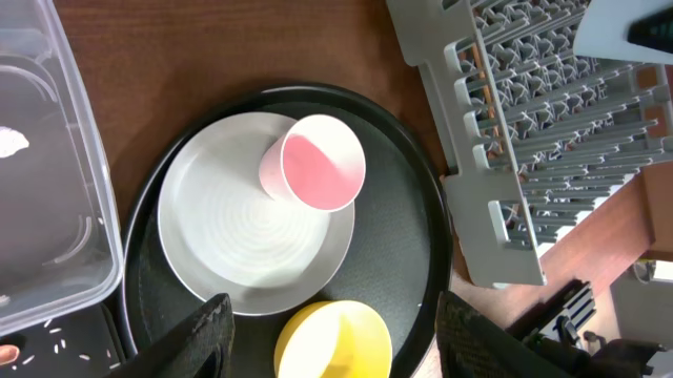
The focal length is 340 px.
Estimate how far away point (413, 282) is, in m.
0.42
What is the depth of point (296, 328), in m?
0.31
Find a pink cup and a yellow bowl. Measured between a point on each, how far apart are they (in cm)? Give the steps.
Pink cup: at (311, 167), depth ≈ 32.9 cm
Yellow bowl: at (334, 344), depth ≈ 36.4 cm
Gap in the image plane ≈ 18.9 cm
Depth gap = 36.4 - 32.9 = 3.5 cm
Total distance = √(gap in the image plane² + depth gap²) = √(18.9² + 3.5²) = 19.2 cm
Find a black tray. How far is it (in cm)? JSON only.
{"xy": [393, 273], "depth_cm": 41.2}
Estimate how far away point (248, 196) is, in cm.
32.8
